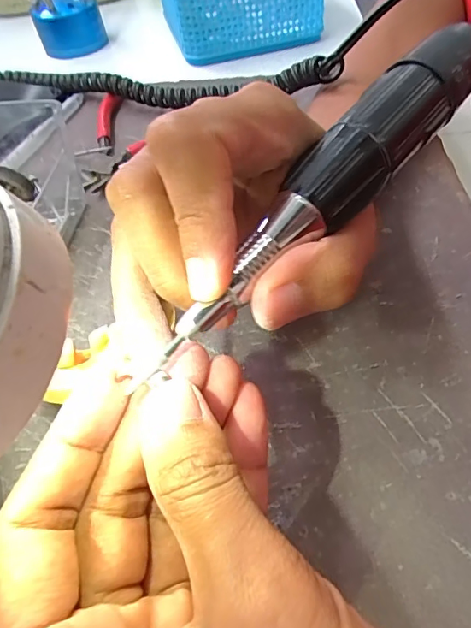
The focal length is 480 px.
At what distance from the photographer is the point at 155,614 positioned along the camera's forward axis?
5.01 inches

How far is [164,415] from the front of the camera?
0.125m

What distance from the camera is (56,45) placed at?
0.419 metres

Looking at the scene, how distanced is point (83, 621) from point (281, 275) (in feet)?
0.301

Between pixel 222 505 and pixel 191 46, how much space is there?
1.233ft

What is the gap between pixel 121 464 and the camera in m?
0.133

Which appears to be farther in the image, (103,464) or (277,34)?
(277,34)

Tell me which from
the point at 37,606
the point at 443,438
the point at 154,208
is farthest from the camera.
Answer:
the point at 443,438

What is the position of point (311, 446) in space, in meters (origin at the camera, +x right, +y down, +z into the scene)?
(0.029, 0.049, 0.184)

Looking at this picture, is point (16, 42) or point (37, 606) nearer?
point (37, 606)

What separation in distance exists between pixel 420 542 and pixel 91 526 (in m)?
0.103

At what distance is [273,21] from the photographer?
372 millimetres

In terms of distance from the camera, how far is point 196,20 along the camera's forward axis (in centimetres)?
36.0

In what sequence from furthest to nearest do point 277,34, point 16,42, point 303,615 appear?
point 16,42 → point 277,34 → point 303,615

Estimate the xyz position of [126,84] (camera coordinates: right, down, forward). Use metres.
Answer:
(-0.080, -0.169, 0.339)

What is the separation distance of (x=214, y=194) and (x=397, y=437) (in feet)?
0.386

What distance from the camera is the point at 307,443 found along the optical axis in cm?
18.4

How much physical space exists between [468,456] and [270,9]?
360 mm

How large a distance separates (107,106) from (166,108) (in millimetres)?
45

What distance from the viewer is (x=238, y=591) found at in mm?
93

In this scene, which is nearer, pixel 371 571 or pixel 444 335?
pixel 371 571

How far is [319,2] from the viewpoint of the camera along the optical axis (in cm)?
36.7

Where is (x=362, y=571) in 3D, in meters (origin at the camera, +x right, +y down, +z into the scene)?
(0.040, 0.080, 0.158)
